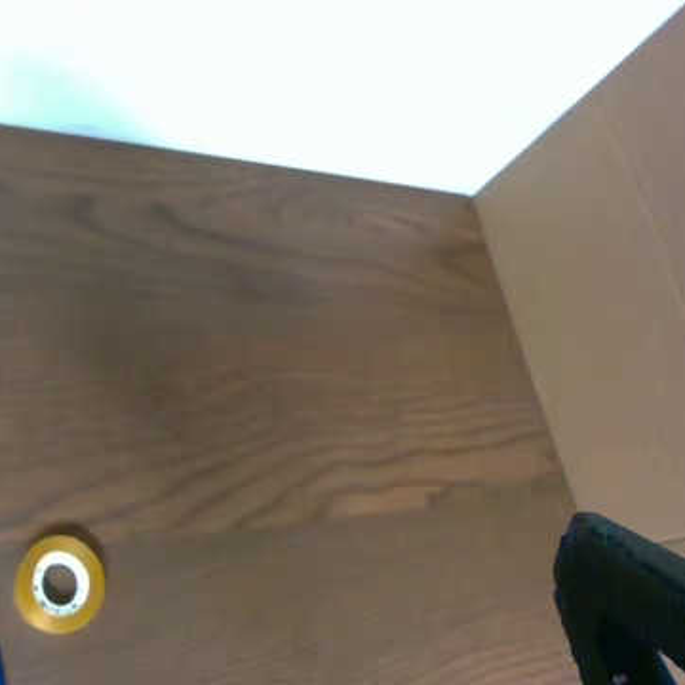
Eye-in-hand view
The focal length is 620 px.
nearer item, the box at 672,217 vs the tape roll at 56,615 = tape roll
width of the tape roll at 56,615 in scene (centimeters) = 5.5
